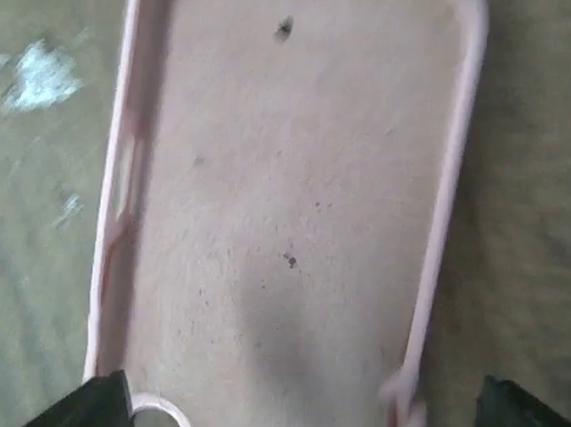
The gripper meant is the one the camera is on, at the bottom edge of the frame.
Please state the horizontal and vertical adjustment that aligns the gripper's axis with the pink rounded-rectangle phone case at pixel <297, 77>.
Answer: Left by 4 mm / up by 48 mm.
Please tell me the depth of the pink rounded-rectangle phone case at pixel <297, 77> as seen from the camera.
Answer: 126 mm.
